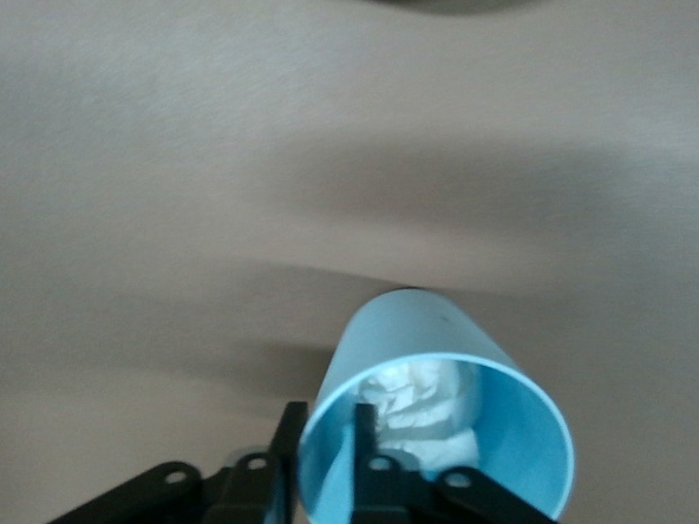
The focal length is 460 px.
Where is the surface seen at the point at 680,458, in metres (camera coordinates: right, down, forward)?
(0.157, 0.093, 0.209)

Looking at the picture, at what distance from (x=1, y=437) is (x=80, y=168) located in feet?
0.46

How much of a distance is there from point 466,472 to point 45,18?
205 millimetres

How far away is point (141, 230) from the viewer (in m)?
0.19

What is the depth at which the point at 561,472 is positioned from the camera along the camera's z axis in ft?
0.41

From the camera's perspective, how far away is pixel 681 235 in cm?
18.1

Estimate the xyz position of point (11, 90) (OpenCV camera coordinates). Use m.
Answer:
(-0.127, -0.064, 0.175)

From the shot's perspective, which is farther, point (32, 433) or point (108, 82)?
point (32, 433)

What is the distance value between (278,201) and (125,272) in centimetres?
7.2

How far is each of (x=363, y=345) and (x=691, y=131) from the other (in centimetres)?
14.9

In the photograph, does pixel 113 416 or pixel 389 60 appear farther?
pixel 113 416

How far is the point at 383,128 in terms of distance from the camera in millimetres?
174

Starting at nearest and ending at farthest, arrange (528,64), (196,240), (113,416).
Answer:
1. (528,64)
2. (196,240)
3. (113,416)

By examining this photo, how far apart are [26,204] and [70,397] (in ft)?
0.29

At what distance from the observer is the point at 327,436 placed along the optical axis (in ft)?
0.49

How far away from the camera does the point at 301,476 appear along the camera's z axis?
12.8cm

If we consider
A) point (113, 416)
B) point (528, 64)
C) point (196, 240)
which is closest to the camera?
point (528, 64)

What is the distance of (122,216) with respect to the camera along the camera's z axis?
0.613ft

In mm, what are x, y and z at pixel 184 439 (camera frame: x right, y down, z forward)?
(-78, 84, 215)

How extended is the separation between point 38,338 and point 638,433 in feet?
0.91

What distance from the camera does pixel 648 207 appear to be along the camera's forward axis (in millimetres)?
178

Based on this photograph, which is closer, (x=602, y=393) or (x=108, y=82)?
(x=108, y=82)

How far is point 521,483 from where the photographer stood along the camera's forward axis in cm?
14.0
